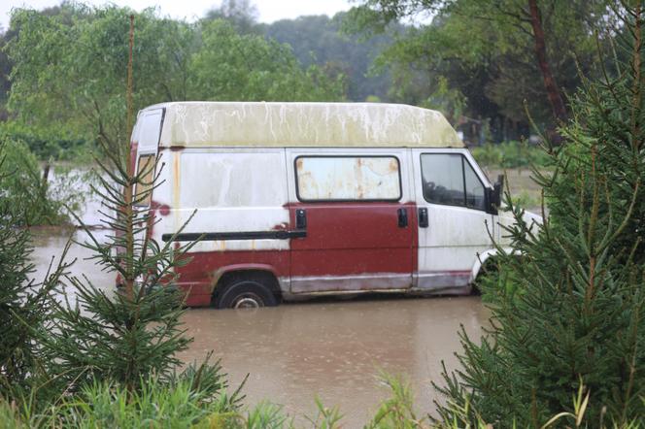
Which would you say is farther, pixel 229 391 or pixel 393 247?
pixel 393 247

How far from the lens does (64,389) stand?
15.9 ft

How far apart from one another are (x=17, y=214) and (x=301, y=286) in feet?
18.7

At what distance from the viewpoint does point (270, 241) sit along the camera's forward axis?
36.9 ft

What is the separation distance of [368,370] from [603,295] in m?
4.86

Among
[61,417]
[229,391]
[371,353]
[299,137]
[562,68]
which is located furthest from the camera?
[562,68]

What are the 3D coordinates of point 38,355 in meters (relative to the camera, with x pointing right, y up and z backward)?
(-1.58, -0.79, -5.50)

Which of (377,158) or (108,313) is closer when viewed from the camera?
(108,313)

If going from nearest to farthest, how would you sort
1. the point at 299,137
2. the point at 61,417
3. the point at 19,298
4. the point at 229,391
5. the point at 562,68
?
the point at 61,417 < the point at 19,298 < the point at 229,391 < the point at 299,137 < the point at 562,68

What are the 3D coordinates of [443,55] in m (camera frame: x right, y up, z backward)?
(2.59, 3.41, -21.20)

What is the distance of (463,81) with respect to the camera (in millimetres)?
50594

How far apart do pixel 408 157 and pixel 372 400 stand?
15.5ft

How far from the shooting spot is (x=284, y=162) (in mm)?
11352

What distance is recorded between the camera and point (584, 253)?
14.3ft

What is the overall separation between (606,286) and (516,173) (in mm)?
41839

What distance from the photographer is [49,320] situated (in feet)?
18.4

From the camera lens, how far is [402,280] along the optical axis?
1179cm

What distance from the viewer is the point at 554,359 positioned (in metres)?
4.04

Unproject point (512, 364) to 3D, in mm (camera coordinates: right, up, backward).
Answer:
(836, -660, -4352)

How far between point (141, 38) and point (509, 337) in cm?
1621

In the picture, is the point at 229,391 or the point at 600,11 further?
the point at 600,11

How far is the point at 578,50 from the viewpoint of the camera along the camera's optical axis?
22.2 m

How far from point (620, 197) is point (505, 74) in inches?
1664
